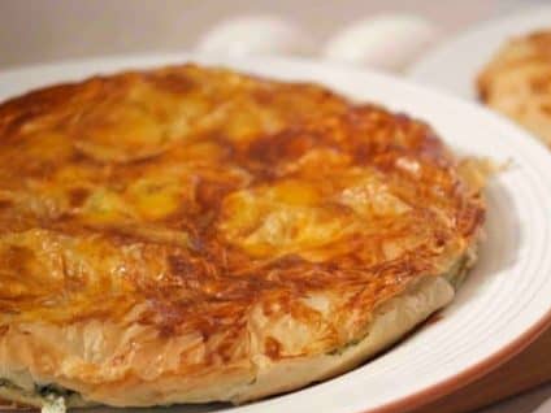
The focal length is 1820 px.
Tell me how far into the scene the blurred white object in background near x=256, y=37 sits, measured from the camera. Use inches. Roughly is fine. 38 inches
